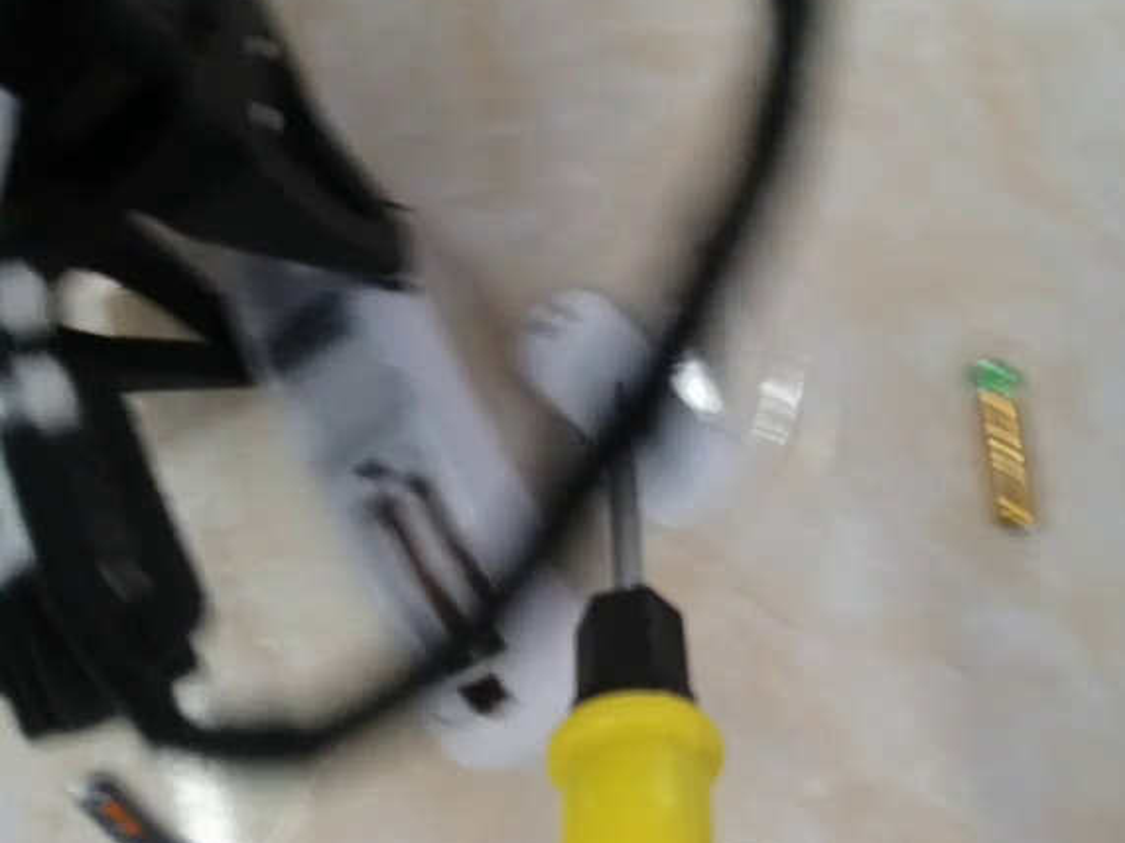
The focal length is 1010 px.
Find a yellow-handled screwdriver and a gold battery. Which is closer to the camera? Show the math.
Yellow-handled screwdriver: pixel (637, 751), depth ≈ 9.6 cm
Gold battery: pixel (995, 381), depth ≈ 25.3 cm
Compare the depths: 9.6 < 25.3
Answer: yellow-handled screwdriver
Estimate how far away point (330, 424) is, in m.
0.22
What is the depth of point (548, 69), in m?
0.27
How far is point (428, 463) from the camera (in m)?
0.21
